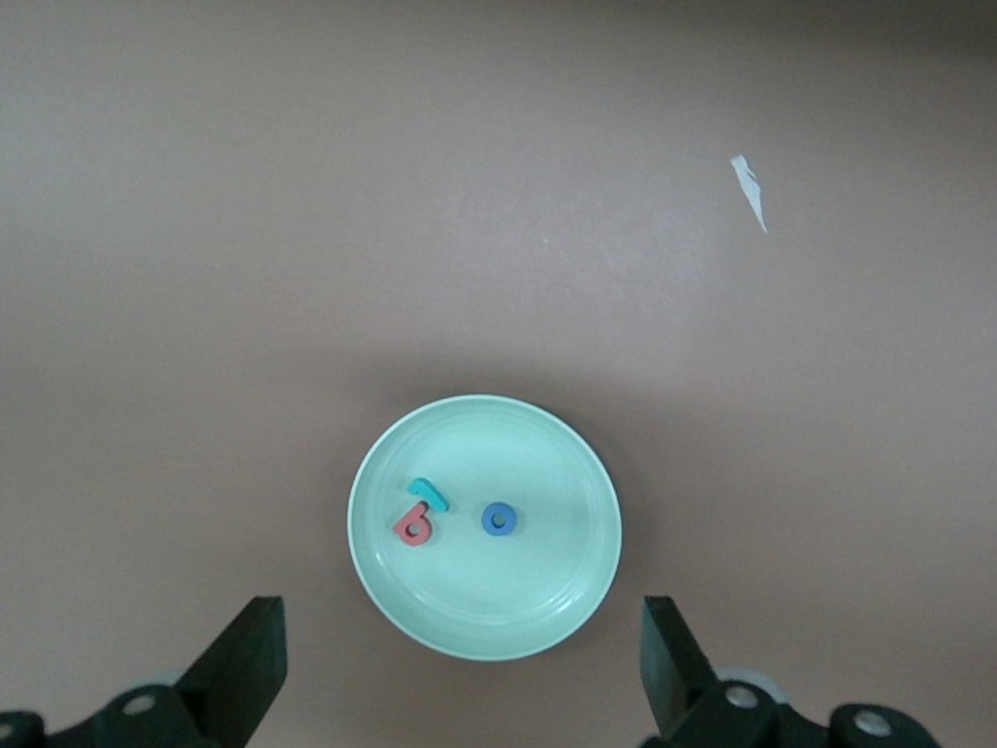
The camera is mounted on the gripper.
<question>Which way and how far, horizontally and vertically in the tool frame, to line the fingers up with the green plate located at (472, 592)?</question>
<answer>13 millimeters to the left and 125 millimeters down</answer>
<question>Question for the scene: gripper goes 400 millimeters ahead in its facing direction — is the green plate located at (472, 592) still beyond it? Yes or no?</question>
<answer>No</answer>
